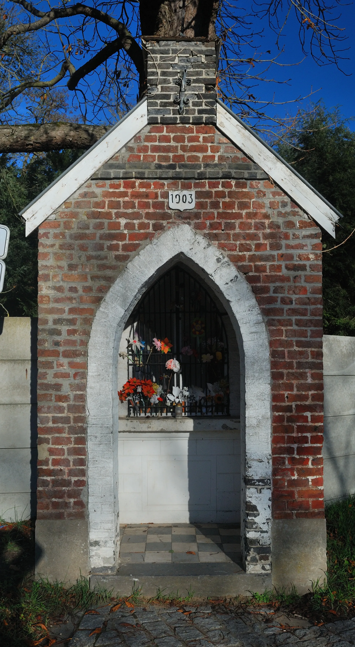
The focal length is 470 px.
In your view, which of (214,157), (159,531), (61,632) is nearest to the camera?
(61,632)

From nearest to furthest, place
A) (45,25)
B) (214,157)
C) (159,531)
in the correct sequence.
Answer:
(214,157) → (159,531) → (45,25)

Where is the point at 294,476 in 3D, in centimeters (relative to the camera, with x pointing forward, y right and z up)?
(409, 101, -132)

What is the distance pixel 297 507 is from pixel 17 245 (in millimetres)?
9873

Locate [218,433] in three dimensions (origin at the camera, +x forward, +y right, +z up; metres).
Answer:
(5.46, 0.47, -1.27)

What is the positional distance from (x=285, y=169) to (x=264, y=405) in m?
2.08

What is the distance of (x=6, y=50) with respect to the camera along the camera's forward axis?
7996mm

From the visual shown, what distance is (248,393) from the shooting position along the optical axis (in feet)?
13.5

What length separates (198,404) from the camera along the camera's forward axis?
18.9ft

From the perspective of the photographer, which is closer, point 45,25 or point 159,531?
point 159,531

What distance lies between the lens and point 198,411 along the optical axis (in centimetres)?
577

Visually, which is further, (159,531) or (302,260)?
(159,531)

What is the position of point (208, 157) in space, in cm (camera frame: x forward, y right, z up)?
(420, 27, 147)

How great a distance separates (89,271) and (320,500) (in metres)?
2.83

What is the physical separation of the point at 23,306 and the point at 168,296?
669 cm

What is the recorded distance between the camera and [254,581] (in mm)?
4016

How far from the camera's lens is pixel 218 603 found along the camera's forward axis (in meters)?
3.96

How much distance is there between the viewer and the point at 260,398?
4.10 m

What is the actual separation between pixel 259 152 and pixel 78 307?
210 cm

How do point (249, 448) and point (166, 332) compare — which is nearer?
point (249, 448)

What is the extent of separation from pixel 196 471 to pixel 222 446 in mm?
407

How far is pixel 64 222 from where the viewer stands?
417cm

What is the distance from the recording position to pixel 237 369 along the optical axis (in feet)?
18.2
